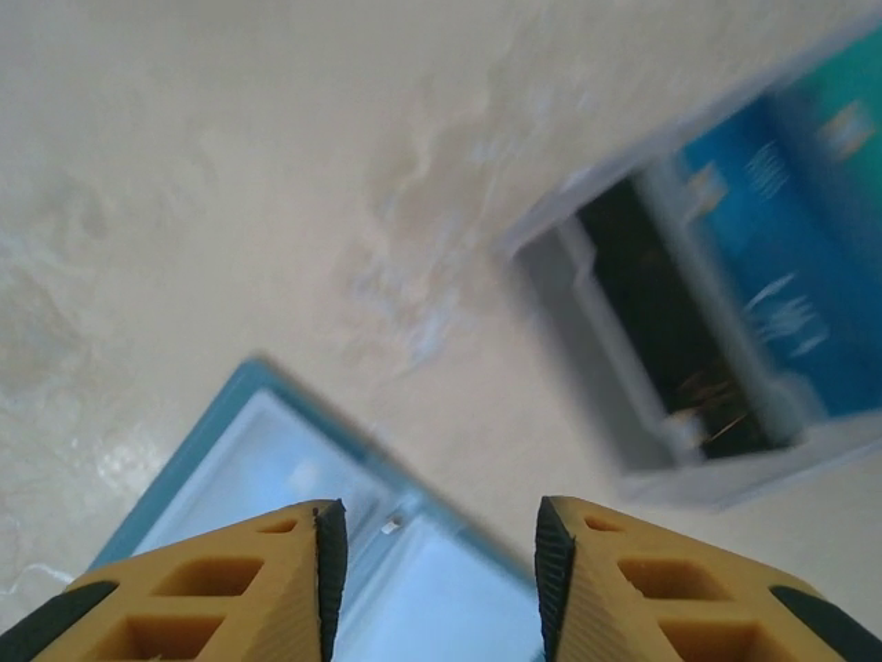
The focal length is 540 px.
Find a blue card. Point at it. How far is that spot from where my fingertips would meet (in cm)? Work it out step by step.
Where the fingertips would meet: pixel (441, 523), depth ≈ 9.4 cm
Blue card: pixel (772, 207), depth ≈ 14.7 cm
Ahead = object depth − fingertip depth = 14.7 − 9.4 = 5.3 cm
Right of the fingertips ≈ 9.1 cm
Down from the fingertips ≈ -6.7 cm
Straight-line distance = √(ahead² + right² + down²) = √(5.3² + 9.1² + (-6.7)²) = 12.5 cm
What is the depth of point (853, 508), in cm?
19.0
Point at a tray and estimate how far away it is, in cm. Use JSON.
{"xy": [662, 345], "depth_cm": 15.8}
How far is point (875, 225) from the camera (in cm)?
13.9
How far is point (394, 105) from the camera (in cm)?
21.0
